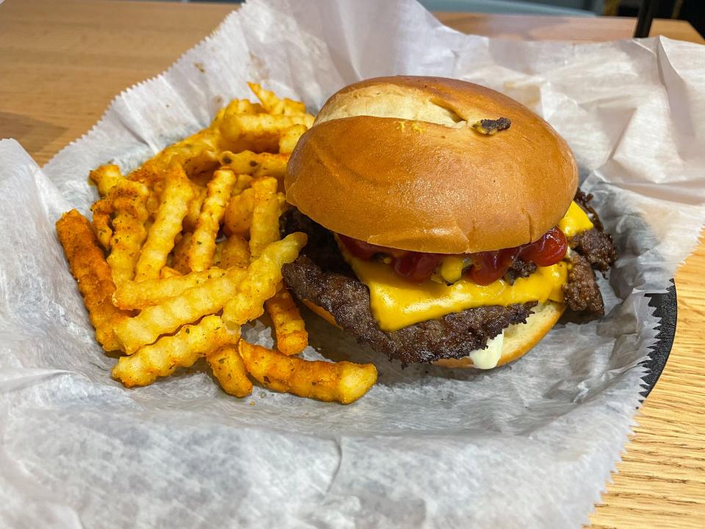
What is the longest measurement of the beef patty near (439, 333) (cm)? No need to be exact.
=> Maybe 11 centimetres.
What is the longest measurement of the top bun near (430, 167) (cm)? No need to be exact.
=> Maybe 10 centimetres.
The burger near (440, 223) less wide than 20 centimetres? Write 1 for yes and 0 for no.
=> 1
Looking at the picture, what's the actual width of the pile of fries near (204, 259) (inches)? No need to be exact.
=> I'd estimate 4 inches.
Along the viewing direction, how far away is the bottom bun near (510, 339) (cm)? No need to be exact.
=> The camera is 30 centimetres from the bottom bun near (510, 339).
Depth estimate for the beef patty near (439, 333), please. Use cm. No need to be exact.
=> It's about 28 centimetres away.
